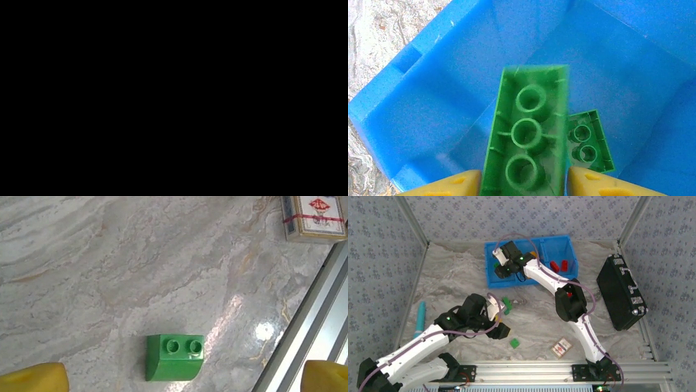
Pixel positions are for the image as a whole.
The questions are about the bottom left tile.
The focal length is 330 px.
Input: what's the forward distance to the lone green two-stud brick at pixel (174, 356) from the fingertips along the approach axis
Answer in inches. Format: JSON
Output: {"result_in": 3.6}
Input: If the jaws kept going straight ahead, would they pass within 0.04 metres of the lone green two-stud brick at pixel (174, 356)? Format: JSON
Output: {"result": false}
